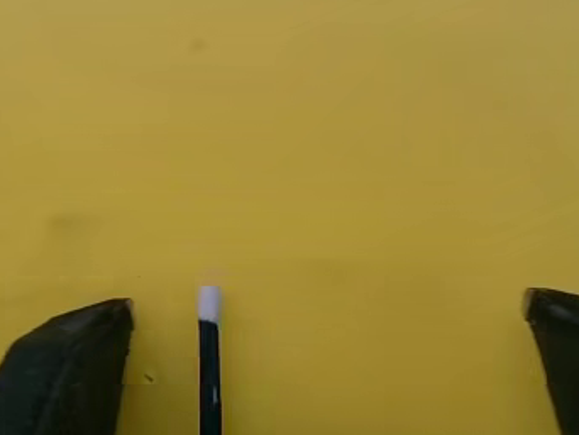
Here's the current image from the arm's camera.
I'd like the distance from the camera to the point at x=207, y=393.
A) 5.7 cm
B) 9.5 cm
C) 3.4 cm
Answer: B
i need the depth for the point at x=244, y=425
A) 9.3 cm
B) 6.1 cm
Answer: A
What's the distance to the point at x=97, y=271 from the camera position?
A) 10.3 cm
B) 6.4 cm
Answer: A
